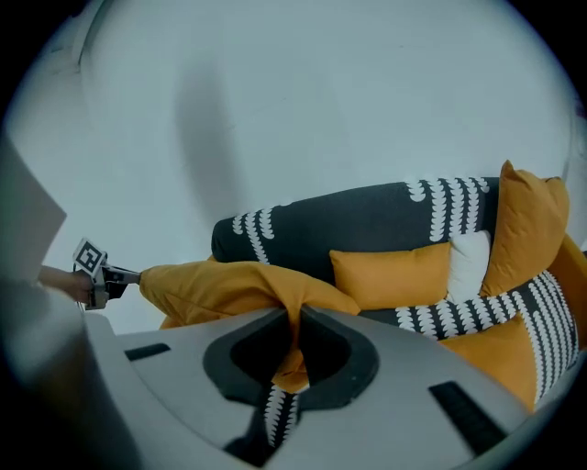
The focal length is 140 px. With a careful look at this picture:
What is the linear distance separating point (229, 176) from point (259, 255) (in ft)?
1.033

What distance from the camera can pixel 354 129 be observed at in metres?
0.286

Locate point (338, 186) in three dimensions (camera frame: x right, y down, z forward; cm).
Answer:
(12.9, -14.7, 39.0)

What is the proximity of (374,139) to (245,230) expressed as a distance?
1.660 ft

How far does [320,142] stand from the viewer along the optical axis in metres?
0.328

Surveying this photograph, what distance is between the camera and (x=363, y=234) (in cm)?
36.5

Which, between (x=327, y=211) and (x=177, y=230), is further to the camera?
(x=177, y=230)

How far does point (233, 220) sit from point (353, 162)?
0.474 metres

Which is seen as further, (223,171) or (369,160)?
(223,171)

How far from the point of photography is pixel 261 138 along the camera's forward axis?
349mm

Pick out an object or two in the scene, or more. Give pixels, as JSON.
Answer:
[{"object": "cushion", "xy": [229, 285]}]

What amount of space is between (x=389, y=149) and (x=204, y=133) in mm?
580

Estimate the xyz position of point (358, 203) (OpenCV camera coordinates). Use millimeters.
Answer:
(173, -90, 359)

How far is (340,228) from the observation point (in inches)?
15.21

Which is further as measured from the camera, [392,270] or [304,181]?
[304,181]

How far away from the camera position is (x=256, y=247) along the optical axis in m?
0.512

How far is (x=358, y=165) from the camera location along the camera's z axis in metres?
0.340

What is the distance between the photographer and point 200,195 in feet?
1.745
